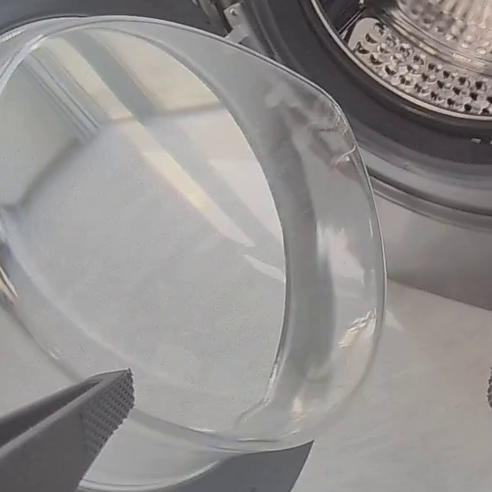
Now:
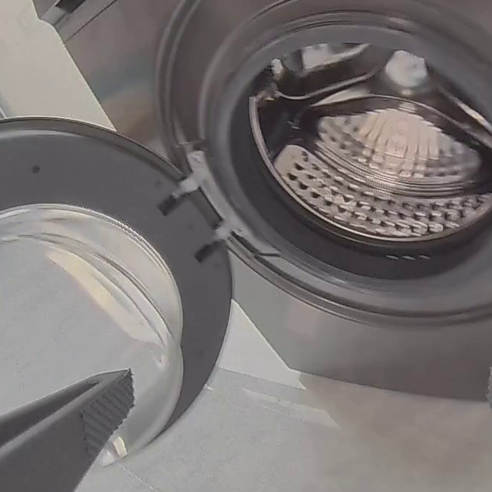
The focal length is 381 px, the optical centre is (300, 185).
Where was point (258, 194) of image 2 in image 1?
[311, 56]
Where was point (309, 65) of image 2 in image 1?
out of view
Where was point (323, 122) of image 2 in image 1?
out of view
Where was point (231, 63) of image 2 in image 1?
out of view
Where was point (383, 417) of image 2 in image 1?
[452, 332]
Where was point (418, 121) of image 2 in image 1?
out of view
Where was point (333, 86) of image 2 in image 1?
out of view
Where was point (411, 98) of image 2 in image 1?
out of view
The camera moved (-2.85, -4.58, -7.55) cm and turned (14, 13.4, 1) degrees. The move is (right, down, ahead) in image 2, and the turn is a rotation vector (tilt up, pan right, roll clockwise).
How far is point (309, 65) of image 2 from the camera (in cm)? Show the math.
Match in image 1: out of view, so can't triangulate
Estimated depth ~ 63.1 cm
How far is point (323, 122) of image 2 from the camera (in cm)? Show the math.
Match in image 1: out of view, so can't triangulate
Estimated depth ~ 68.1 cm
